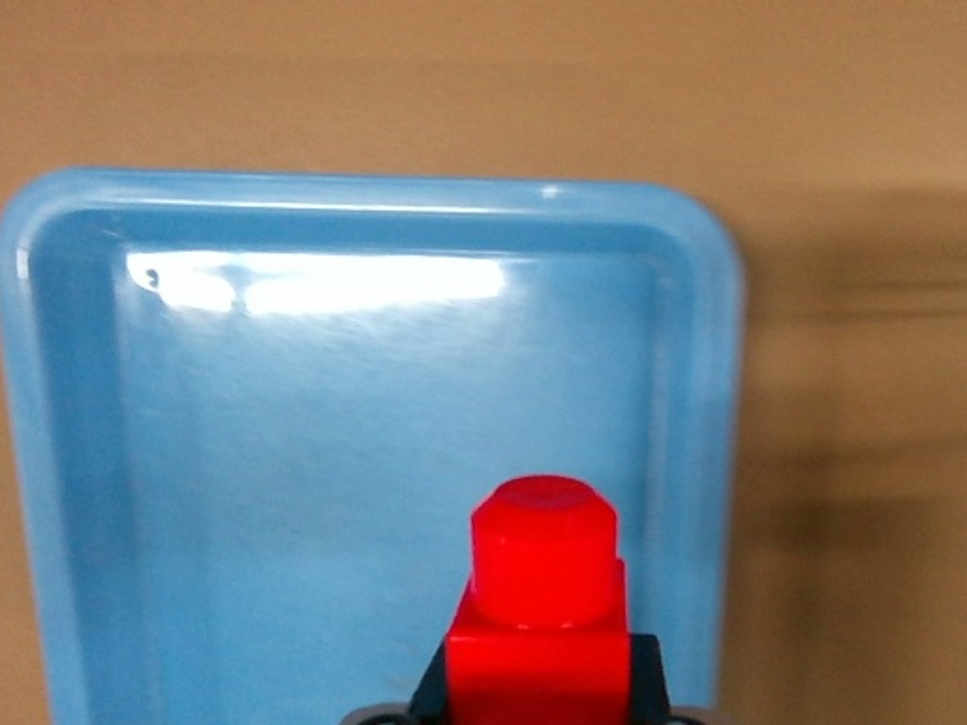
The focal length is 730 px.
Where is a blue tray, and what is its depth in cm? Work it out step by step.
Position in the image: (276, 378)
Opposite edges: (25, 501), (734, 405)
Size in the image = √((734 − 25)² + (501 − 405)²) = 715 px
Physical size ≈ 26.2 cm
Distance = focal length × physical size ÷ size in the image = 730 × 26.2 ÷ 715 = 26.7 cm
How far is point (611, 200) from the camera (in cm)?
24.1
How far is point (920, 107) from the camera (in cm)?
26.2
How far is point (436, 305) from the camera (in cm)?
27.7
